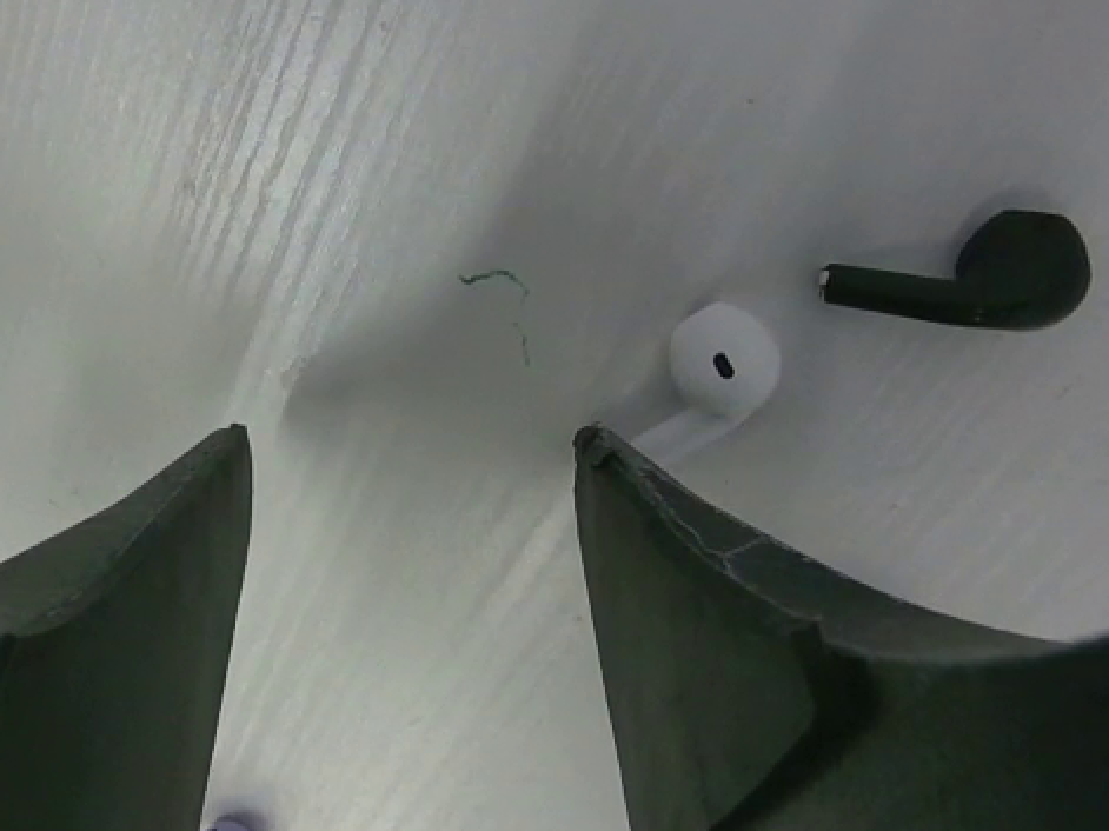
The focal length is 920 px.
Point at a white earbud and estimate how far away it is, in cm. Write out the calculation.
Location: (724, 351)
Edges: (672, 376), (758, 408)
Size in the image = sqrt((758 - 672)^2 + (408 - 376)^2) = 92 px
Physical size: about 1.4 cm
Depth = focal length * physical size / size in the image = 920 * 1.4 / 92 = 14.0 cm
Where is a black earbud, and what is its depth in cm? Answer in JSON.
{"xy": [1023, 274], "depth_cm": 12.1}
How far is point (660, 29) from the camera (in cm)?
12.9
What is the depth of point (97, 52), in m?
0.147
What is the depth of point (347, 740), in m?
0.181
